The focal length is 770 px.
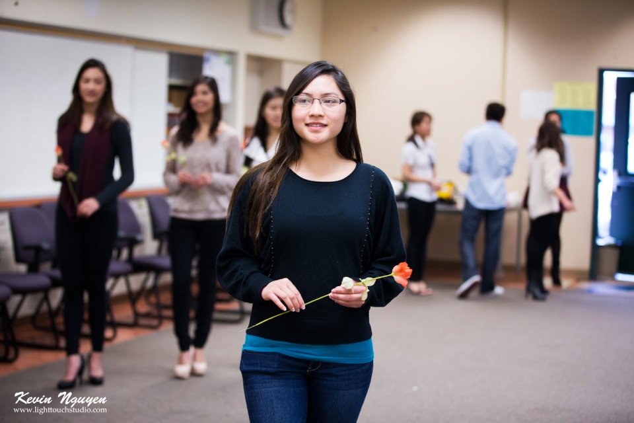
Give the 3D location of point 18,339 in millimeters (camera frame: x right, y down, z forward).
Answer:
(-2002, 858, 5191)

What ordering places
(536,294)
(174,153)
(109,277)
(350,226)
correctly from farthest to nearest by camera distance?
1. (536,294)
2. (109,277)
3. (174,153)
4. (350,226)

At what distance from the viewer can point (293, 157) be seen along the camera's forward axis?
2062 millimetres

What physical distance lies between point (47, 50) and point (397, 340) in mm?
3276

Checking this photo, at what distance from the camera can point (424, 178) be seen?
6938 millimetres

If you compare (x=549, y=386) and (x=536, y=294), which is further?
(x=536, y=294)

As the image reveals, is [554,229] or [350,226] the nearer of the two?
[350,226]

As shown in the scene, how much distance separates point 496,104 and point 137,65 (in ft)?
10.3

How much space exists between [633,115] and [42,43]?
5.76 metres

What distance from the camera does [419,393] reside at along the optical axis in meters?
4.18

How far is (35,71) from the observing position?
219 inches

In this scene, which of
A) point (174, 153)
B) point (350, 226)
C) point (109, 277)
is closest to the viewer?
point (350, 226)

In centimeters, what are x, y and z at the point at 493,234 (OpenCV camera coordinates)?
(159, 21, 696)

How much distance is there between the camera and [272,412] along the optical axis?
1.88 metres

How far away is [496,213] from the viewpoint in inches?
272

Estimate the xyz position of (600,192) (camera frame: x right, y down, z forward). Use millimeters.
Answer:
(2992, -199, 8156)

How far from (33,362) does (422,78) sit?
547cm

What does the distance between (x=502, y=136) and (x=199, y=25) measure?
2.92 m

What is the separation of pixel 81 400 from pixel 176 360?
93 cm

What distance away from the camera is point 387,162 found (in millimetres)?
8867

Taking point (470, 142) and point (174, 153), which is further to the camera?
point (470, 142)

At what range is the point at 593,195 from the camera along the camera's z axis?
811 centimetres

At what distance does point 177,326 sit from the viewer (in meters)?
4.26
